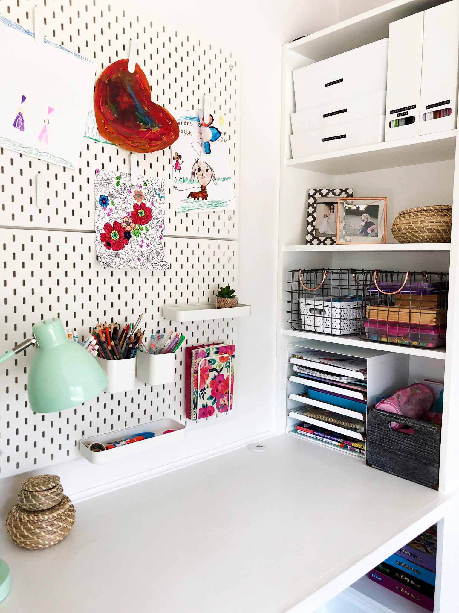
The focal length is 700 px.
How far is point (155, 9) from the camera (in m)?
1.844
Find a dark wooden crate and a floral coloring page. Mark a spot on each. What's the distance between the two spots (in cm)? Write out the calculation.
Dark wooden crate: at (404, 448), depth ~ 191.7 cm
Floral coloring page: at (128, 221), depth ~ 181.0 cm
Offset across the image ~ 95.4 cm
Depth offset = 191.7 - 181.0 = 10.7 cm
Distance = sqrt(offset across the image**2 + depth offset**2) = sqrt(95.4**2 + 10.7**2) = 96.0 cm
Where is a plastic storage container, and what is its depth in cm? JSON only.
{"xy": [339, 111], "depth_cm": 204.5}
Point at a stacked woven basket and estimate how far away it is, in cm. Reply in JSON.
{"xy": [40, 514], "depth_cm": 157.2}
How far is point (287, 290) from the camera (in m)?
2.248
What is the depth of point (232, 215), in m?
2.062
